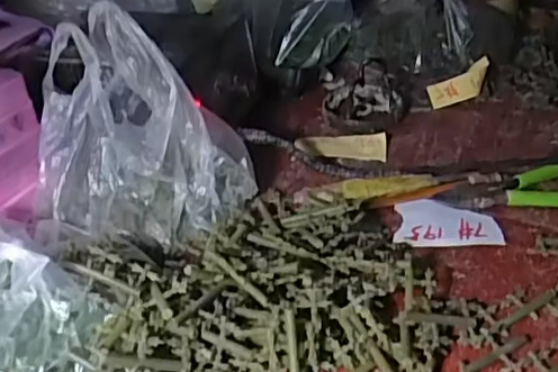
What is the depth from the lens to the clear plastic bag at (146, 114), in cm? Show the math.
Opposite edges: (102, 0), (102, 241)
True size parallel to the image plane ~ 15.8 cm
Apparent size = 241 - 0 = 241 px
Focal length ~ 660 px
Distance from the camera = focal length * true size / apparent size = 660 * 15.8 / 241 = 43.3 cm
